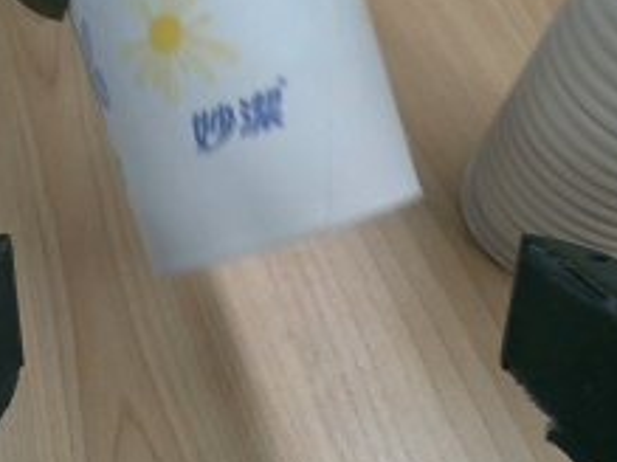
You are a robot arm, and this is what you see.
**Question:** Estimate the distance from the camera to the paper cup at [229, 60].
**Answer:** Approximately 0.095m.

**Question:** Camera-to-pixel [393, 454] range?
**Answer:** Approximately 0.183m.

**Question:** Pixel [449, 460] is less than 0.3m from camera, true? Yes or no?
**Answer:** Yes.

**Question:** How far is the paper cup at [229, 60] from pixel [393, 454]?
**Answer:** Approximately 0.132m.

